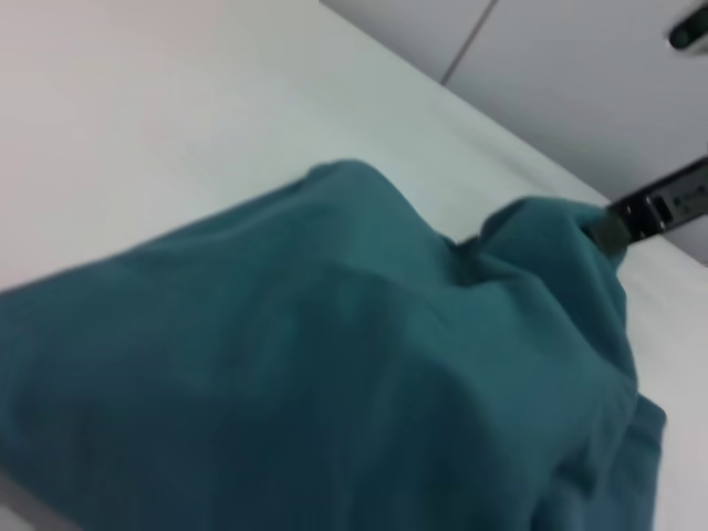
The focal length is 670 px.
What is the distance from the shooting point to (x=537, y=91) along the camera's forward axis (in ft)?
2.35

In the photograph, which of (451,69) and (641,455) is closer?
(641,455)

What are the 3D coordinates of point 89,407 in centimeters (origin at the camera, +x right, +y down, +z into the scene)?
(-8.3, 4.5, 22.0)

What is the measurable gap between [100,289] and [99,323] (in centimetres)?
2.1

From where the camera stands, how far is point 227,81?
480 millimetres

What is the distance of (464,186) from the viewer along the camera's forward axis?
0.54 m

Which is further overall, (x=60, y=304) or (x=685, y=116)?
(x=685, y=116)

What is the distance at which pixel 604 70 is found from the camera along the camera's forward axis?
68.4cm

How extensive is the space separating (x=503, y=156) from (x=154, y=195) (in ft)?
1.31

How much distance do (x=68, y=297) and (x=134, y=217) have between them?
0.07m

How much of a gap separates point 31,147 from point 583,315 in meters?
0.28

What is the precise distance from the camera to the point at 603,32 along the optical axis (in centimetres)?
67.2

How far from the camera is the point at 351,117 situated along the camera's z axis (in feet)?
1.76

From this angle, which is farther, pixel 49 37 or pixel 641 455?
pixel 49 37

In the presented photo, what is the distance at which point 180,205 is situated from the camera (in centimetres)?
33.9

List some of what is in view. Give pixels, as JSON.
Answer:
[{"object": "shirt", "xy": [333, 377]}]

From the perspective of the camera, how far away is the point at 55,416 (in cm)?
21.4

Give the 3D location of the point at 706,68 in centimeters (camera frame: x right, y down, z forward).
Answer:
(34.3, -19.3, 64.8)
